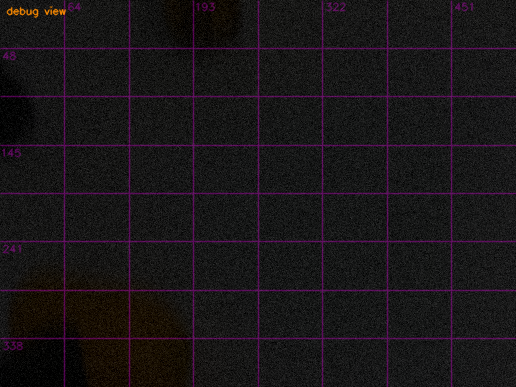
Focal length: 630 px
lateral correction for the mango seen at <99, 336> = 12.3cm to the left
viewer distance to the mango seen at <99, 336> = 34.2cm
